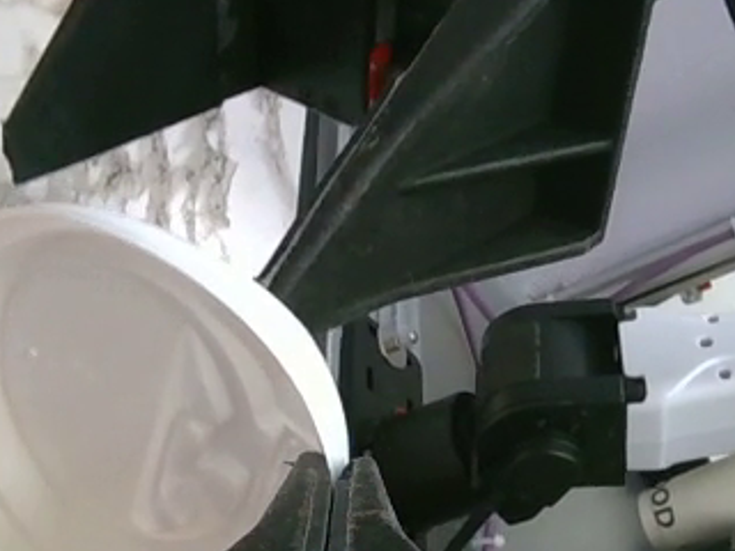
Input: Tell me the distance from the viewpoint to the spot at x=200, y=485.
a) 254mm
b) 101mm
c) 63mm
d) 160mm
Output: d)
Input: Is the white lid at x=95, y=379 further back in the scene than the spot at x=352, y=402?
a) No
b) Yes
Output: a)
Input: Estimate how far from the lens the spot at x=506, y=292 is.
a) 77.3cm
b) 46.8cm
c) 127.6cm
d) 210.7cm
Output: a)
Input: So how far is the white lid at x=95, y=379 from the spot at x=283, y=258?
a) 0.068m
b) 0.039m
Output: b)
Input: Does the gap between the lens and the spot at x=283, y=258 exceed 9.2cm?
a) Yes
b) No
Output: a)
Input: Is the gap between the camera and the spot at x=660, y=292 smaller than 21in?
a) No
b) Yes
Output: a)
